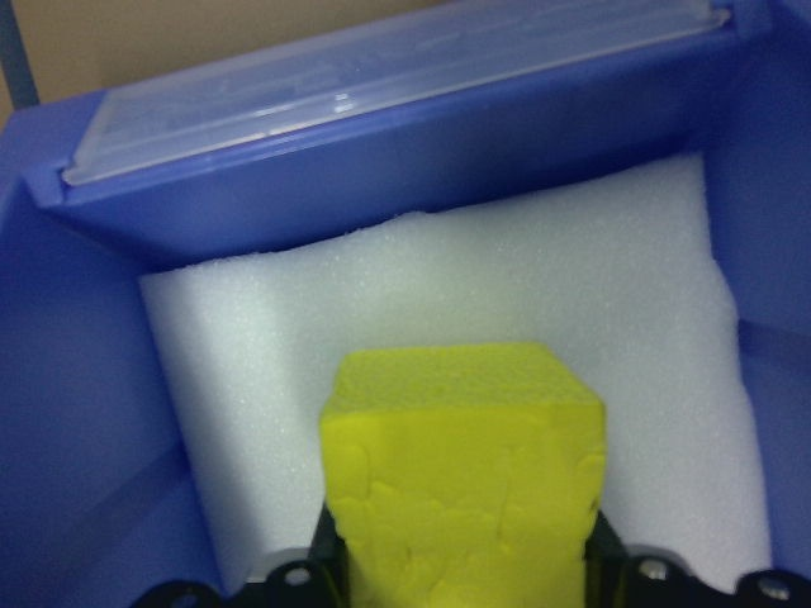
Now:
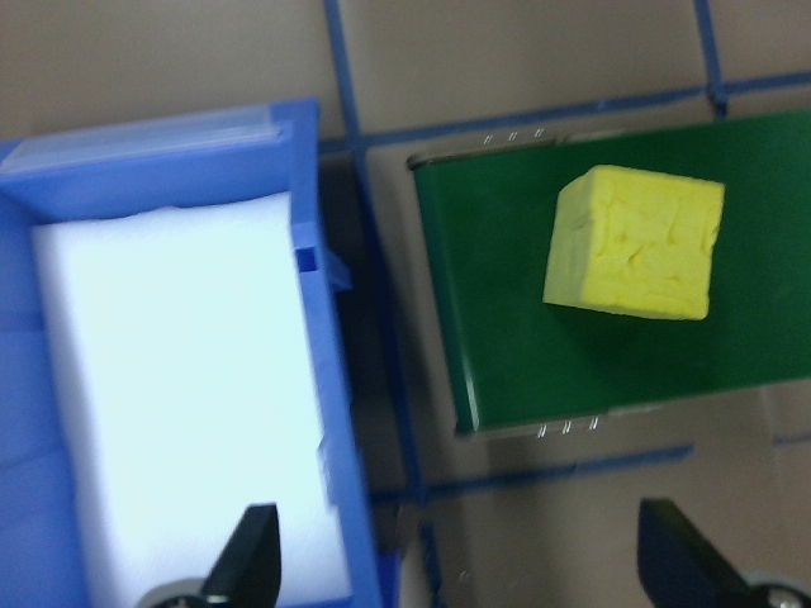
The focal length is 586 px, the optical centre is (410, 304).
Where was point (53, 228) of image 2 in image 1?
[184, 277]
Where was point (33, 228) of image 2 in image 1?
[145, 280]
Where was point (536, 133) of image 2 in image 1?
out of view
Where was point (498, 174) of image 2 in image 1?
out of view
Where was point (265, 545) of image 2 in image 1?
on the gripper
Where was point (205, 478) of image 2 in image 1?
out of view
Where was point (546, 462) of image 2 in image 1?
out of view
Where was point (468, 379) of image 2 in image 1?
out of view
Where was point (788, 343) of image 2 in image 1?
out of view
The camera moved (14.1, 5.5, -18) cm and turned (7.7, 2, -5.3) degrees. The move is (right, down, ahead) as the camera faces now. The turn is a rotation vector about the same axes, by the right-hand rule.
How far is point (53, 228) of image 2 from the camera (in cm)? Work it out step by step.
In image 1: (184, 277)
Lens distortion: small
With the camera's turn undone = (184, 277) rotated by (-7.7, -2, 5.3) degrees = (160, 334)
Disparity in x = 160 − 53 = 107 px
Pixels from centre = 160 − 410 = -250 px
Depth = (focal length × move right − pixels from centre × move ahead) / disparity = (586 × 14.1 − (-250) × (-18)) / 107 = (8262.6 − 4500) / 107 = 3762.6 / 107 = 35.2 cm
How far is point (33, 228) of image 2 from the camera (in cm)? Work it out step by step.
In image 1: (145, 280)
Lens distortion: small
With the camera's turn undone = (145, 280) rotated by (-7.7, -2, 5.3) degrees = (120, 333)
Disparity in y = 333 − 228 = 105 px
Pixels from centre = 333 − 304 = 29 px
Depth = (focal length × move down − pixels from centre × move ahead) / disparity = (586 × 5.5 − 29 × (-18)) / 105 = (3223 − (-522)) / 105 = 3745 / 105 = 35.7 cm
